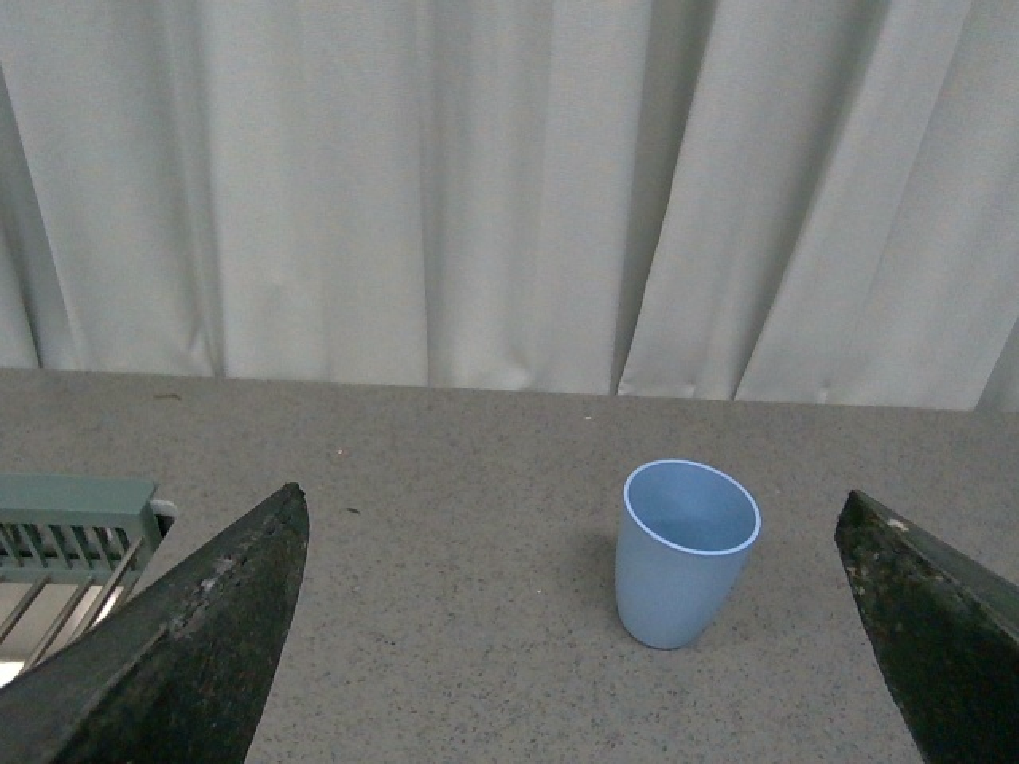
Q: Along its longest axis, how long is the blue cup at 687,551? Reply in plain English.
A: Measured end to end, the blue cup at 687,551 is approximately 11.7 centimeters.
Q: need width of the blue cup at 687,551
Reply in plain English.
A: The real-world width of the blue cup at 687,551 is close to 7.4 centimeters.
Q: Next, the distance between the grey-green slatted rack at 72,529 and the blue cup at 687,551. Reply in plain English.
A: Measured in 3D, the distance from the grey-green slatted rack at 72,529 to the blue cup at 687,551 is 45.4 centimeters.
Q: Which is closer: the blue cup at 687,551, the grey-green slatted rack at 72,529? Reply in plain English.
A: Between the blue cup at 687,551 and the grey-green slatted rack at 72,529, the one that comes first in depth is the blue cup.
